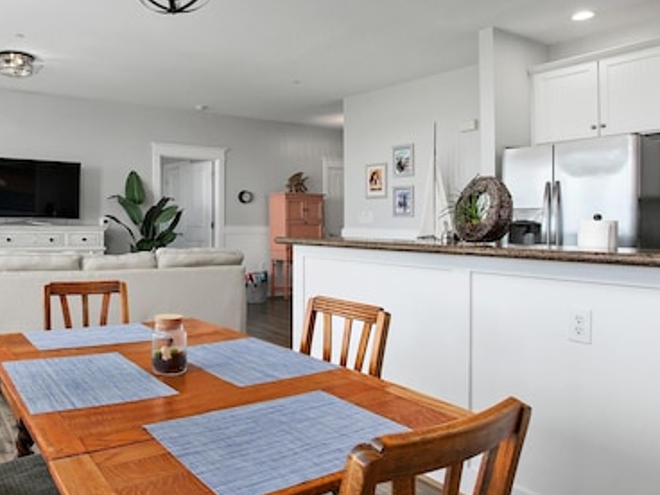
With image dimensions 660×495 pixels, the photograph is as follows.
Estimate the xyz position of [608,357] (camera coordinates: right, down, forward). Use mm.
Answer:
(890, 358, 2029)

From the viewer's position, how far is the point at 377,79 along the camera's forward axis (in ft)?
20.1

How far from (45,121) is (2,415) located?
450 cm

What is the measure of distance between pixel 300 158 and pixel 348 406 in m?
7.59

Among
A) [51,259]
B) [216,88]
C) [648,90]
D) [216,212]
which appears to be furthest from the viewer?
[216,212]

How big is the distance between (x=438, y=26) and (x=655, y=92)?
5.01 ft

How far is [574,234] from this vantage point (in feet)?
14.2

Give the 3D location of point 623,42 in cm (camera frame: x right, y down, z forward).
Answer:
(219, -158, 468)

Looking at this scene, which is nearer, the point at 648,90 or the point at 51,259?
the point at 51,259

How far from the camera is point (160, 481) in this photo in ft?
2.93

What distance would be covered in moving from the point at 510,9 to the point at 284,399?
3788 millimetres

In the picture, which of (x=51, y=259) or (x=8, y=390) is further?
(x=51, y=259)

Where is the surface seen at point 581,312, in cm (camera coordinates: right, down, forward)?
(83, 22, 208)

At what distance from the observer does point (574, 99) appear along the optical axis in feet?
15.1

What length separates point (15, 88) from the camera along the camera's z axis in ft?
19.4

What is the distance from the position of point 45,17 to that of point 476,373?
375cm

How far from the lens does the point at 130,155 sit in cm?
692

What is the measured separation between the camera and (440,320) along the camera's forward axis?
253cm

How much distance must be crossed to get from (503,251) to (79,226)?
5620 millimetres

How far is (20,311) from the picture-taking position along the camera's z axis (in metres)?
3.22

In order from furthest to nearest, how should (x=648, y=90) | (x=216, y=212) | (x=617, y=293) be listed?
(x=216, y=212)
(x=648, y=90)
(x=617, y=293)

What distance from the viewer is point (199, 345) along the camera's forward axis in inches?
71.7

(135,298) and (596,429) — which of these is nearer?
(596,429)
